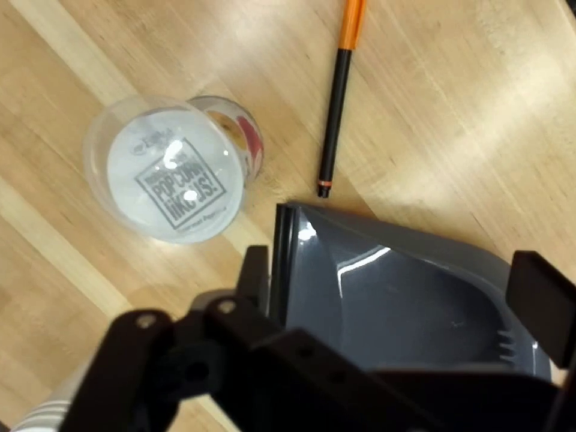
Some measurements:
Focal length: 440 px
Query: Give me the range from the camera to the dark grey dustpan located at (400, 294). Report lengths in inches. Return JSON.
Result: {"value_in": 13.6}
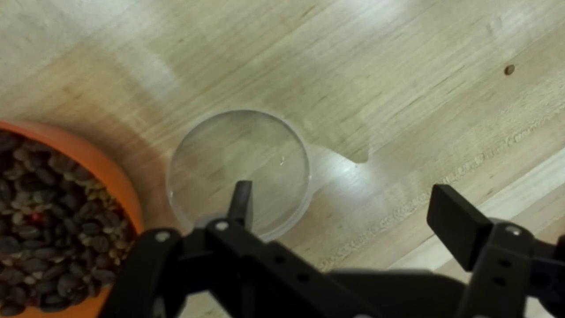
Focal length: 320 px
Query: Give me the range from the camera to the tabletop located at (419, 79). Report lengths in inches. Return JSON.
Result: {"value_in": 7.0}
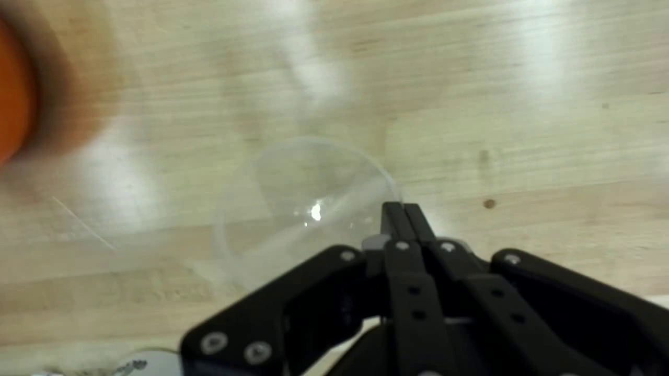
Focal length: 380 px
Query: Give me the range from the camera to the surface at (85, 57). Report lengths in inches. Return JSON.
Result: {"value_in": 7.5}
